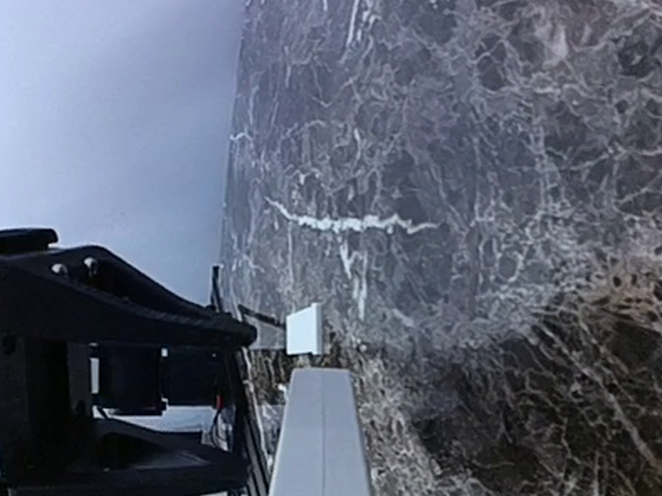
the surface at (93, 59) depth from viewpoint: 64 centimeters.
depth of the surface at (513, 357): 14 centimeters.
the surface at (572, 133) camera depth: 12 centimeters.
